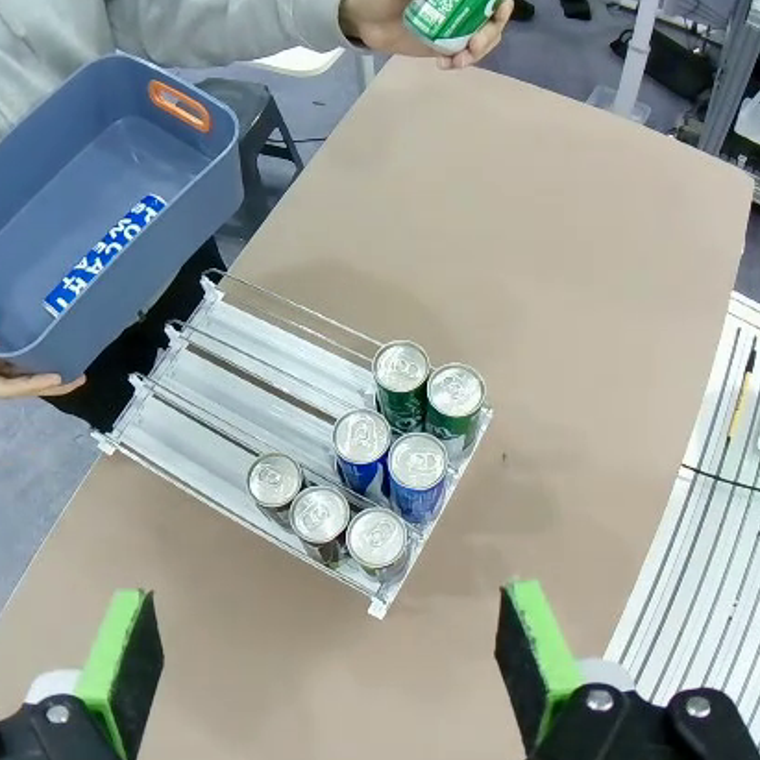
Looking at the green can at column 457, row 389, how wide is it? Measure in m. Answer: About 0.046 m, judging by the image.
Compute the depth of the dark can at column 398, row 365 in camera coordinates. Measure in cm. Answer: Roughly 59.9 cm.
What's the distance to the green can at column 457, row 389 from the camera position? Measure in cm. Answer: Close to 58.1 cm.
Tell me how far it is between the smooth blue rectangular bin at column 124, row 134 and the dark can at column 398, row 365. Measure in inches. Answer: 14.7 in
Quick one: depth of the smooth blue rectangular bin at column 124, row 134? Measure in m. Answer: Close to 0.643 m.
